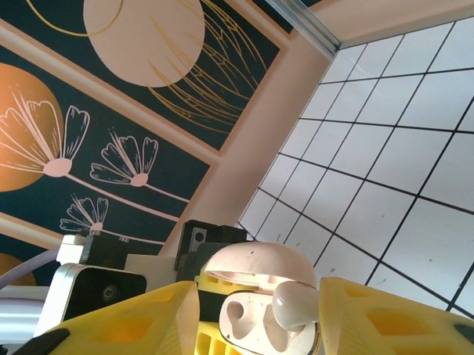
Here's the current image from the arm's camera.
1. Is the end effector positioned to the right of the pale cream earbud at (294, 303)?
No.
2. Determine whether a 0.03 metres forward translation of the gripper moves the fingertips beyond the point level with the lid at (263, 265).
Yes.
